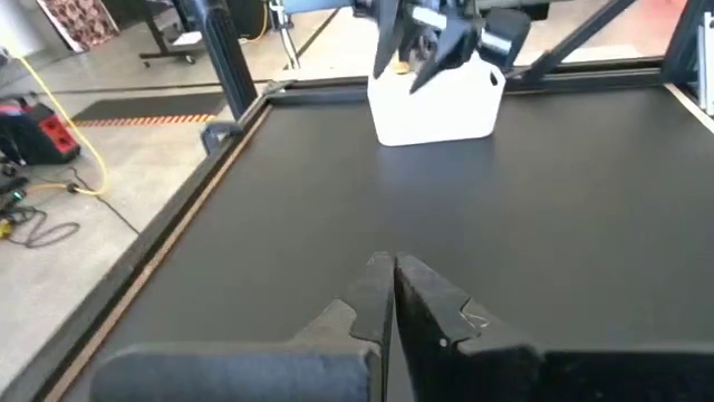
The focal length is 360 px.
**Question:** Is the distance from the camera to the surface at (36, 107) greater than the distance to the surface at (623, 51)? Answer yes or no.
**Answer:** Yes

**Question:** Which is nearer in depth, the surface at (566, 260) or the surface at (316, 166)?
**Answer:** The surface at (566, 260)

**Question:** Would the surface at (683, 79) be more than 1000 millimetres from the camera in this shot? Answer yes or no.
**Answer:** No

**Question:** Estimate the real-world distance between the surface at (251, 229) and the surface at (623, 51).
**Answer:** About 730 millimetres

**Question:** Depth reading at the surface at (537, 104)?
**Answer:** About 596 millimetres

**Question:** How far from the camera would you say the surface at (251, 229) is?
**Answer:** About 471 millimetres

